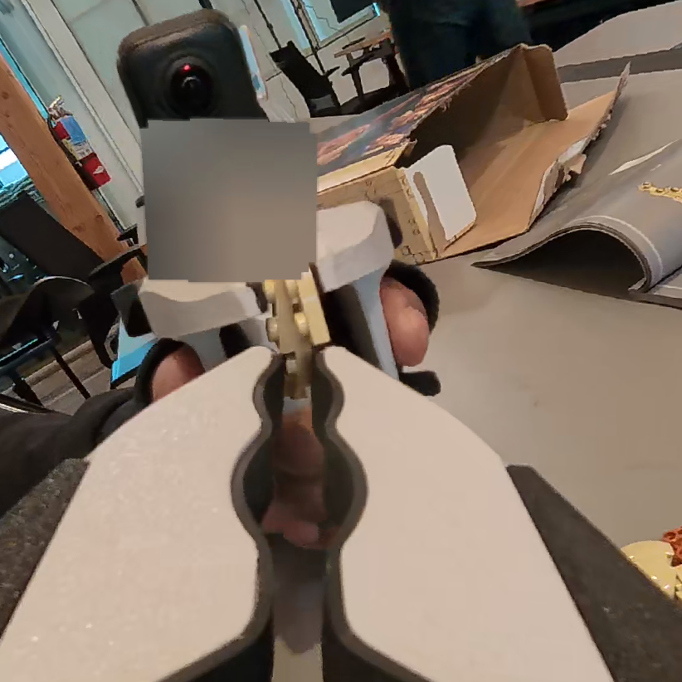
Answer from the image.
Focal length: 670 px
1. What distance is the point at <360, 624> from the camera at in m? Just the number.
0.070
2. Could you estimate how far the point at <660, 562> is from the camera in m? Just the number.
0.194
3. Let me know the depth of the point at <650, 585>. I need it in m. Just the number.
0.078
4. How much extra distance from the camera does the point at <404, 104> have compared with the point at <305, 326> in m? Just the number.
0.539
